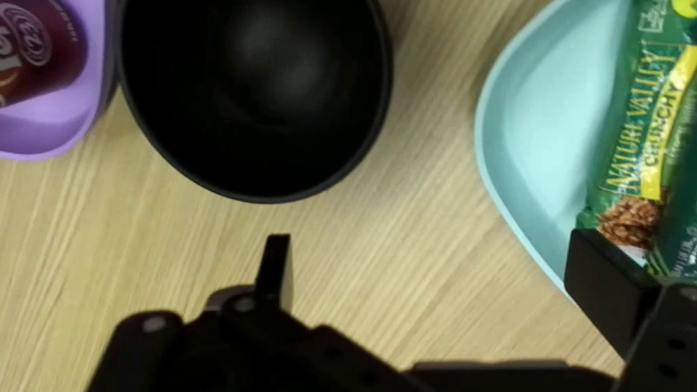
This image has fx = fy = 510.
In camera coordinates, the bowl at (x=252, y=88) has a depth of 0.266 m.
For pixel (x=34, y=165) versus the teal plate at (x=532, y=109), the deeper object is pixel (x=34, y=165).
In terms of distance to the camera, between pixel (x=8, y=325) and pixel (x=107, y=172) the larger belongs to pixel (x=8, y=325).
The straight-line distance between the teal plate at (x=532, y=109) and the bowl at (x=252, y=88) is 0.142 m.
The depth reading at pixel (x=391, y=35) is 0.257 m.
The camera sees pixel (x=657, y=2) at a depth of 0.219 m.
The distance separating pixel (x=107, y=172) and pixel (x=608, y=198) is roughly 0.287 m.
